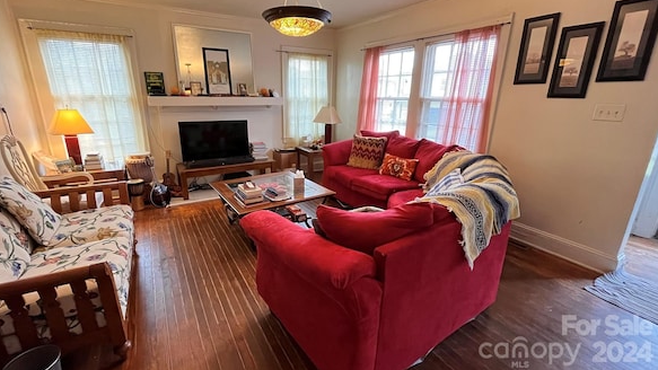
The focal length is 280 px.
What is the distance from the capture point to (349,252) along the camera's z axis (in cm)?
115

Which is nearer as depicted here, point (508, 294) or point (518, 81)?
point (508, 294)

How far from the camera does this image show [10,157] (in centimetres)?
217

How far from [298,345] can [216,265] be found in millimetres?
1092

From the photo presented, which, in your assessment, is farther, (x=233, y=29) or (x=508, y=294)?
(x=233, y=29)

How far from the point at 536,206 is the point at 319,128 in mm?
3521

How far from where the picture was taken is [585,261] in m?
2.52

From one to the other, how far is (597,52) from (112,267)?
12.1 ft

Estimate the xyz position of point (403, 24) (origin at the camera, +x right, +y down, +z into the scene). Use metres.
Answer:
(0.99, -2.15, 3.79)

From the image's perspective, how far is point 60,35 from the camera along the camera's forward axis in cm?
307

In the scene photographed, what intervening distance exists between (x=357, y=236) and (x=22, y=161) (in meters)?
2.99

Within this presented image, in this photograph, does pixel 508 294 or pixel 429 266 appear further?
pixel 508 294

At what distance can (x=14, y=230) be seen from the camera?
158 cm

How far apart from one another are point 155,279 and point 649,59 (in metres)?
3.94

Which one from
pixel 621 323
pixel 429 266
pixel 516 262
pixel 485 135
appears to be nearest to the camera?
pixel 429 266

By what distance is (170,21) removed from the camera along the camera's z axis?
3.63m

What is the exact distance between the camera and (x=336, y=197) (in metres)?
3.65

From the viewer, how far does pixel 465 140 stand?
333cm

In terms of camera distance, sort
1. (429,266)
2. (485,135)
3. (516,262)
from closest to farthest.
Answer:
(429,266), (516,262), (485,135)

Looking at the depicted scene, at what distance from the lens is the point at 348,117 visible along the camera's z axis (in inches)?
199

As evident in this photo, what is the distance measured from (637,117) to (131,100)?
5.08m

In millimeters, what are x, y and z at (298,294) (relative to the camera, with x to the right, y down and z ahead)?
(-155, 545, 1417)

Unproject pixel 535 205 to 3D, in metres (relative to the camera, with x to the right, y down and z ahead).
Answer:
(1.97, 0.20, 2.81)
